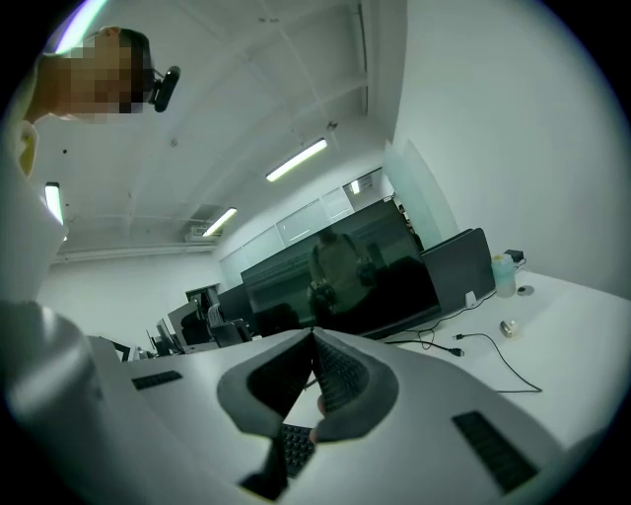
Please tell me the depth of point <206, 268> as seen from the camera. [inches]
Roughly 153.4 in.
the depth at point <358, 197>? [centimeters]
It's 312.1 cm away.
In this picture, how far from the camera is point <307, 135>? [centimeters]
Somewhere near 260.0 cm.
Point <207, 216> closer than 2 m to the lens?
no
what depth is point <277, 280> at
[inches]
About 19.9 in from the camera.
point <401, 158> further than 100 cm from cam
yes
